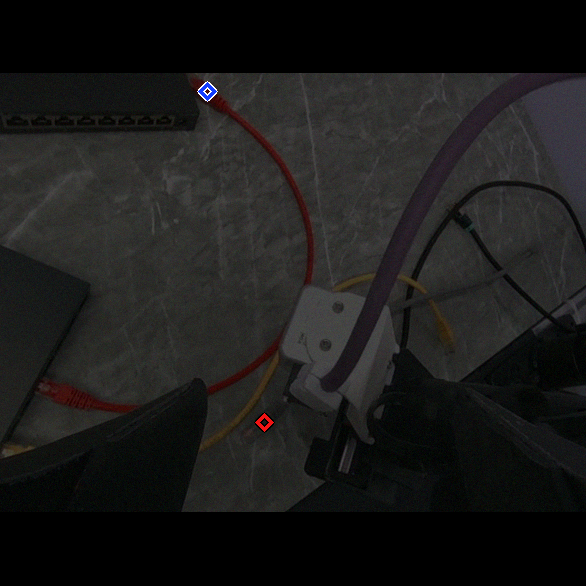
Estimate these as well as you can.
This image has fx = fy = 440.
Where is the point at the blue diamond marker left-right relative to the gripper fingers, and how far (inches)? Left: 4.9 inches.
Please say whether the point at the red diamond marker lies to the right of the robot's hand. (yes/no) No.
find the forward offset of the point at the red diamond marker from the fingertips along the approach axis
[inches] Approximately 3.9 inches.
